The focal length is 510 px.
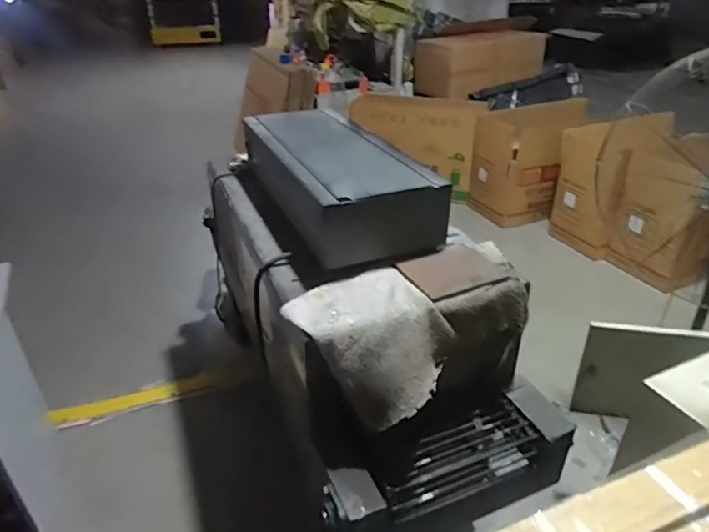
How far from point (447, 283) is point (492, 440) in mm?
390

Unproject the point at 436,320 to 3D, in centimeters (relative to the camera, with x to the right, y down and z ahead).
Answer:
(17.2, 11.4, 106.1)

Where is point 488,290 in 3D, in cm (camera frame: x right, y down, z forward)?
(29.7, 5.5, 112.3)

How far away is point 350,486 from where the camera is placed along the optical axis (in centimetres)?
102.1

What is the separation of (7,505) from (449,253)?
1448 millimetres

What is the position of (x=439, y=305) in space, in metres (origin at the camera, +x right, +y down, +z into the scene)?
(0.181, 0.084, 1.072)

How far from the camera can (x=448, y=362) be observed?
109.4 centimetres

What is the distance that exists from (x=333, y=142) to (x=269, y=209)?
0.270 metres

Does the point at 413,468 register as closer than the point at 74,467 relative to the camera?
Yes

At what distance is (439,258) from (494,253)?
0.136 metres

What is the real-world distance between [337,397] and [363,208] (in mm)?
410

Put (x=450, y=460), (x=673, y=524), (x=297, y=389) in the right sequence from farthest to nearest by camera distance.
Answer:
(x=297, y=389) → (x=450, y=460) → (x=673, y=524)

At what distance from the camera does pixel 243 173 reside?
5.442 feet

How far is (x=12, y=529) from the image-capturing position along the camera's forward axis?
145.8 cm

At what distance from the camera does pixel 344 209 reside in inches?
43.54

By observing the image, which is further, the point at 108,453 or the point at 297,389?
the point at 108,453

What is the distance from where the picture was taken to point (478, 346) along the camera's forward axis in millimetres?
1115

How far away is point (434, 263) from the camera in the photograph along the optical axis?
3.931 ft

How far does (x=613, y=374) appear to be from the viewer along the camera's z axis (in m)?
1.472

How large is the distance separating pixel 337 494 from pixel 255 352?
1.196m

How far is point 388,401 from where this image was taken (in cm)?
102.0

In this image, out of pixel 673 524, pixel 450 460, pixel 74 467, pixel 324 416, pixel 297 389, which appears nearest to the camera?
pixel 673 524

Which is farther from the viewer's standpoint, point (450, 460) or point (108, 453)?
point (108, 453)
